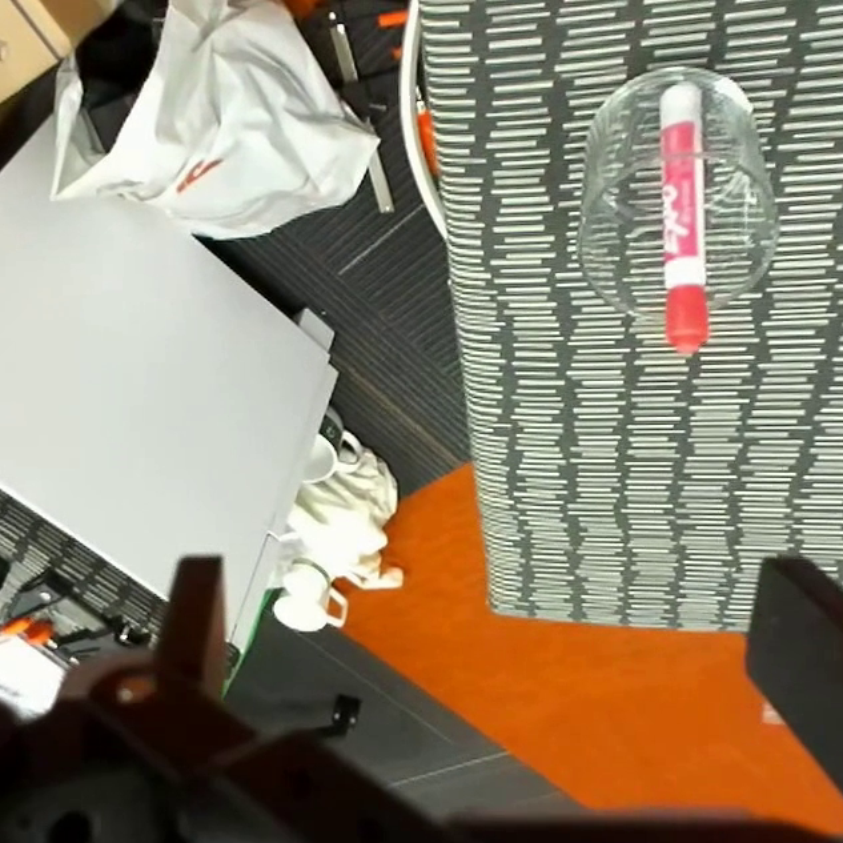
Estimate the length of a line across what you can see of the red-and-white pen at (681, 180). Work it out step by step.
Physical size ≈ 13.0 cm
Edge pixels: (679, 83), (687, 354)
Size in the image = √((687 − 679)² + (354 − 83)²) = 271 px
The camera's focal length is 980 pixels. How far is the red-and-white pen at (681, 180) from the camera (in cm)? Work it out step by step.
Depth = focal length × physical size / size in the image = 980 × 13.0 / 271 = 47.0 cm
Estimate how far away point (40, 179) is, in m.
1.041
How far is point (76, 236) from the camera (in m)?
1.041
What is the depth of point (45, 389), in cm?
94.3
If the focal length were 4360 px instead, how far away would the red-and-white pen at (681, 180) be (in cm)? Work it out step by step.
Depth = focal length × physical size / size in the image = 4360 × 13.0 / 271 = 209.2 cm
